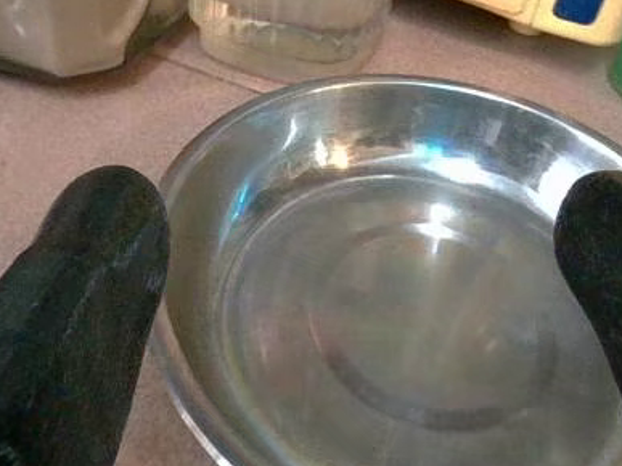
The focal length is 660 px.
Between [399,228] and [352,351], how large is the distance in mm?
50

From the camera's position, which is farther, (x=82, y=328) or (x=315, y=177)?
(x=315, y=177)

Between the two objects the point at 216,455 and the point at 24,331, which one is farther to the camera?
the point at 216,455

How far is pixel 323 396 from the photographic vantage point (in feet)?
0.58

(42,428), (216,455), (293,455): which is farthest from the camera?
(293,455)

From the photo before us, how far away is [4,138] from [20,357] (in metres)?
0.19

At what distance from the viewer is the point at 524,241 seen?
0.718 feet

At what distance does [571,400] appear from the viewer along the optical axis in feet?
0.59

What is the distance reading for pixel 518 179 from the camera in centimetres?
22.1

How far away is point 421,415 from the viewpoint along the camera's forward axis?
17.4 centimetres

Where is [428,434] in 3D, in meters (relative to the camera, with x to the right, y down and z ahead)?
(0.030, 0.052, 0.171)

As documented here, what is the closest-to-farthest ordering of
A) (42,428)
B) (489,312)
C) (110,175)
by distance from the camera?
1. (42,428)
2. (110,175)
3. (489,312)

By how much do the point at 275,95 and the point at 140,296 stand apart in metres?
0.14

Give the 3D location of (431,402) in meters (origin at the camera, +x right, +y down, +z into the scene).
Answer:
(0.032, 0.046, 0.177)

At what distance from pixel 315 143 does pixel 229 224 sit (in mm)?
44

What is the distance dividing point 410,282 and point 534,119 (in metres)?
0.07

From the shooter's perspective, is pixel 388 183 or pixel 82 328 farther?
pixel 388 183

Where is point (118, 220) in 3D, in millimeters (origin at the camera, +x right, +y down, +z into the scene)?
(-25, -2, 84)

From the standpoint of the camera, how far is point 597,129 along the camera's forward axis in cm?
27.4

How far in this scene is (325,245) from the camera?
0.692 ft

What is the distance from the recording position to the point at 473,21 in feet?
1.05

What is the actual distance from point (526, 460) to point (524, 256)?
0.235 ft

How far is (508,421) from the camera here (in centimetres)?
17.4
